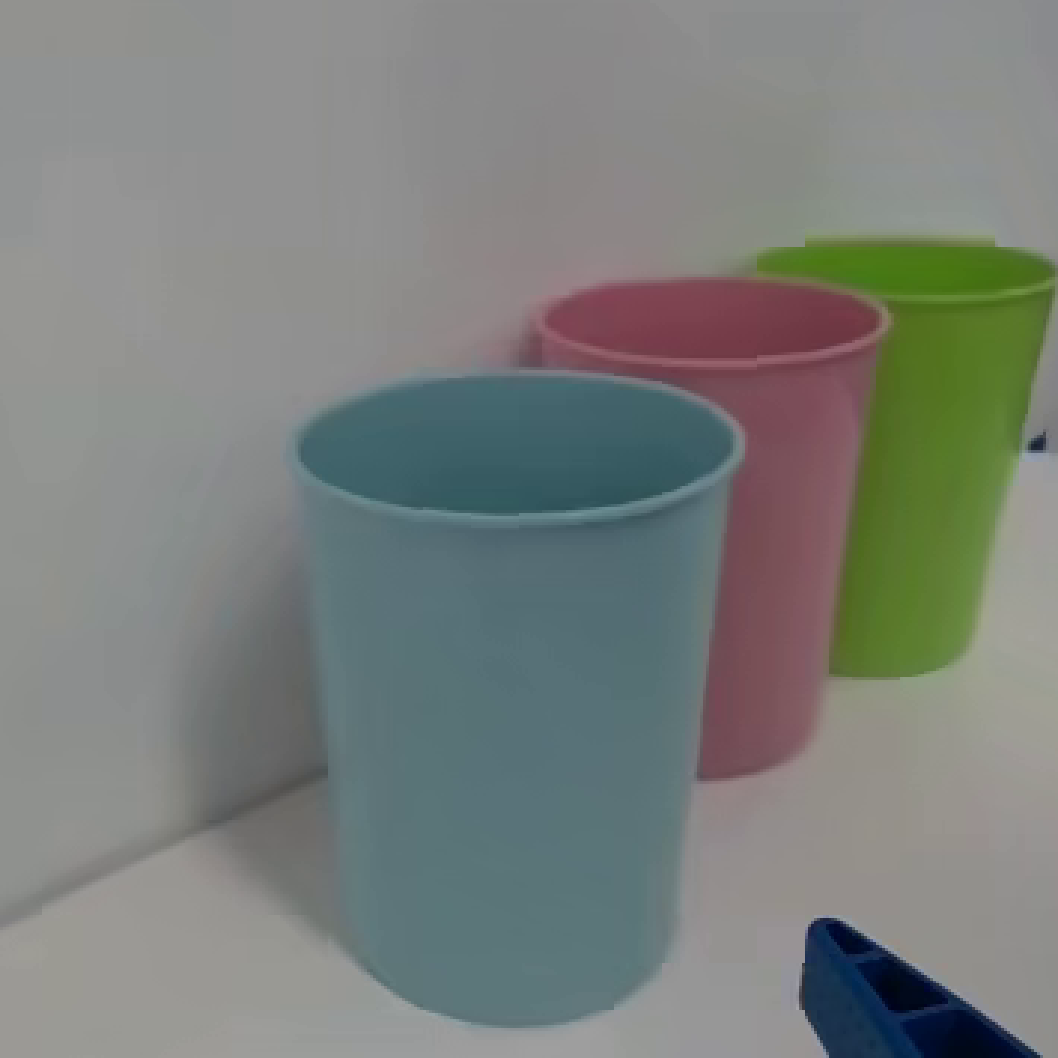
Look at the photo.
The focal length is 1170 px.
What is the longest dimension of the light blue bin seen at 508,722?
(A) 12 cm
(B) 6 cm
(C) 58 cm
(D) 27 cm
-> (D) 27 cm
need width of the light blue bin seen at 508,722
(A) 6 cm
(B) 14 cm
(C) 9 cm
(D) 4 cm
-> (B) 14 cm
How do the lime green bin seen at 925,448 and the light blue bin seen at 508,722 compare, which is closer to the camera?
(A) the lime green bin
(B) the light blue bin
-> (B) the light blue bin
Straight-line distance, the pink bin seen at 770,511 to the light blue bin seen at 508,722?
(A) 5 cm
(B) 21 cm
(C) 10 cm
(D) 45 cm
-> (B) 21 cm
